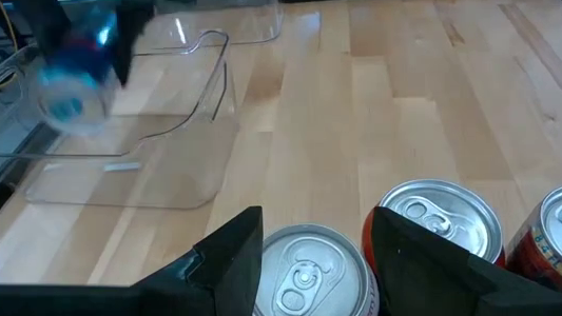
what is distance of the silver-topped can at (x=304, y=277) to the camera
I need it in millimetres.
148 mm

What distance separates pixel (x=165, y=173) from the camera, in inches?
14.8 in

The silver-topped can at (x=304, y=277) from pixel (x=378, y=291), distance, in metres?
0.033 m

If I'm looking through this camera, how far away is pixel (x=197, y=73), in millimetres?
517 mm

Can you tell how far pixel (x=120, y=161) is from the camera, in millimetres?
396 mm

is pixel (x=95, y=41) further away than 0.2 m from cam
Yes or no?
yes

